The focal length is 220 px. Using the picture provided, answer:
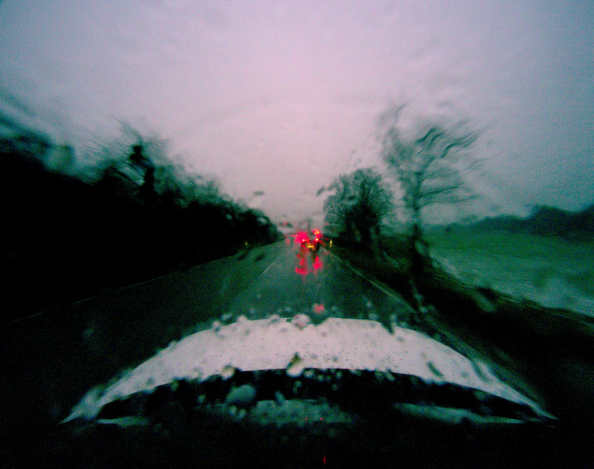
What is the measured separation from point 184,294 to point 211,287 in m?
0.78

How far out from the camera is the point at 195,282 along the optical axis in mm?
7497

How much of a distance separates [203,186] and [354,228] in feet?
98.3

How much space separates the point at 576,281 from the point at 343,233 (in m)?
31.1

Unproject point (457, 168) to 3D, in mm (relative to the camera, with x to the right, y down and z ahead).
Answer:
(6786, -2789, 9677)

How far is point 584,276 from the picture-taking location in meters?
19.6

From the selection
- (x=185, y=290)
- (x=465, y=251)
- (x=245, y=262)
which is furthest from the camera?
(x=465, y=251)

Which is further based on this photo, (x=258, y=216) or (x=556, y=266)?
(x=258, y=216)

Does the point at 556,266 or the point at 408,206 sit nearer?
the point at 408,206

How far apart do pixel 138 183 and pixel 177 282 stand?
1701cm

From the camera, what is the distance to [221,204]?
2983 centimetres

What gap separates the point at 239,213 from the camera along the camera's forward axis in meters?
37.9

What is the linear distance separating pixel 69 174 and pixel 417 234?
1651cm

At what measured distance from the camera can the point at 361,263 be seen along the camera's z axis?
11.1 m

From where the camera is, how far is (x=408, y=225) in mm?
11702

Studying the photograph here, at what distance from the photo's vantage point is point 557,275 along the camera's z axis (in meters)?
20.1

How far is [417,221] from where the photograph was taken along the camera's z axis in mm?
11207

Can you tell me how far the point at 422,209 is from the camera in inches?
449

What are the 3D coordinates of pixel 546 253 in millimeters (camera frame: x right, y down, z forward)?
(41752, 3388, 37794)

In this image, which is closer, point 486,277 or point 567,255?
point 486,277

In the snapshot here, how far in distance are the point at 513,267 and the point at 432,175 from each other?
2285 cm

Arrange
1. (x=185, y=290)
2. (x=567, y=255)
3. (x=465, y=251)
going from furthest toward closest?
(x=465, y=251)
(x=567, y=255)
(x=185, y=290)

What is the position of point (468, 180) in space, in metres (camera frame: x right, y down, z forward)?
(8.44, -2.63, 11.24)
